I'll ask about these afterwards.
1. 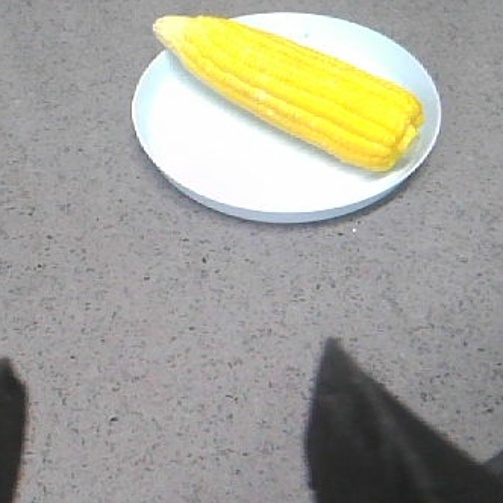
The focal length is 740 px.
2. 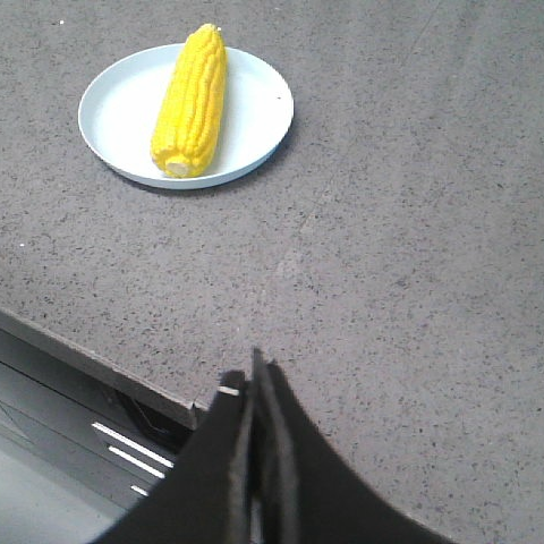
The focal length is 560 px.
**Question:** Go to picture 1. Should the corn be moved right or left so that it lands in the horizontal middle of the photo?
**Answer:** Left.

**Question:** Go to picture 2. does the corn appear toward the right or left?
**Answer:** Left.

